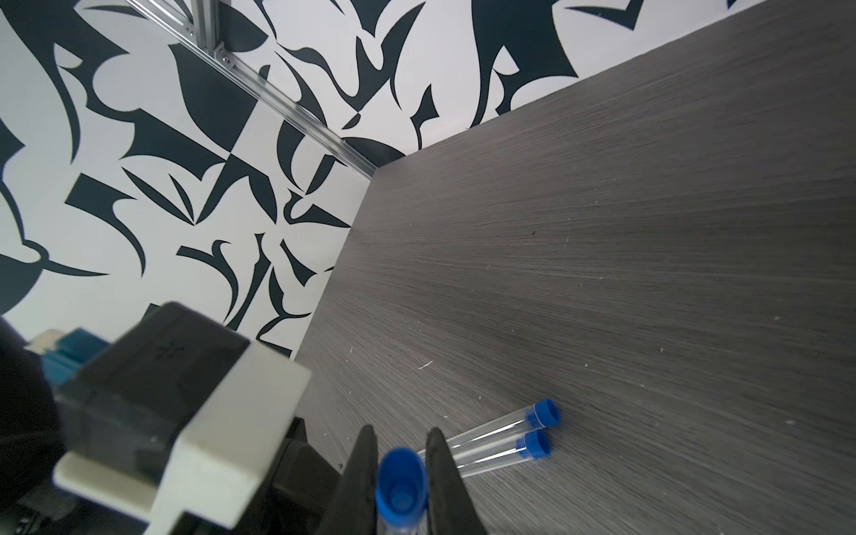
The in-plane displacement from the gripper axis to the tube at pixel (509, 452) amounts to 7.2 cm to the right and 12.9 cm down.
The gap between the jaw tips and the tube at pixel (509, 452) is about 17.0 cm.
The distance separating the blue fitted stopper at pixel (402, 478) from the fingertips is 1.7 cm.
